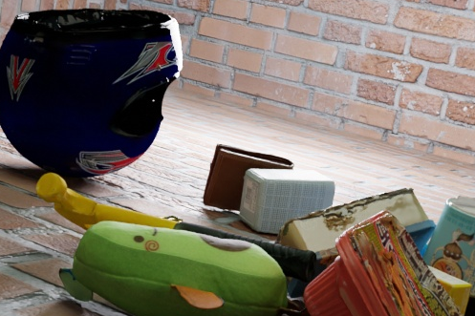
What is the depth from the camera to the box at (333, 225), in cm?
96.4
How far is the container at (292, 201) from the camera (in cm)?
127.1
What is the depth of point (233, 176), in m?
1.311
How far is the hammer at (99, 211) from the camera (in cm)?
92.0
